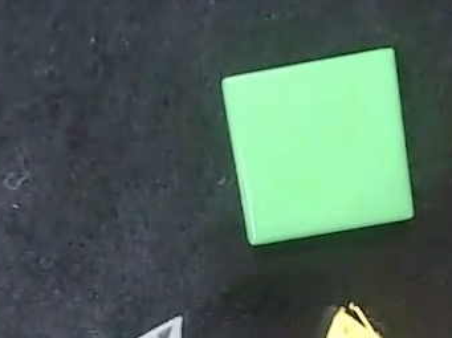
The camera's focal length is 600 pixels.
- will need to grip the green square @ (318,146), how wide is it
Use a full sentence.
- The green square @ (318,146) is approximately 3.5 centimetres in width.
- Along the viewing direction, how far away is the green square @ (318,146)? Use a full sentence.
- The camera is separated from the green square @ (318,146) by 12.3 centimetres.
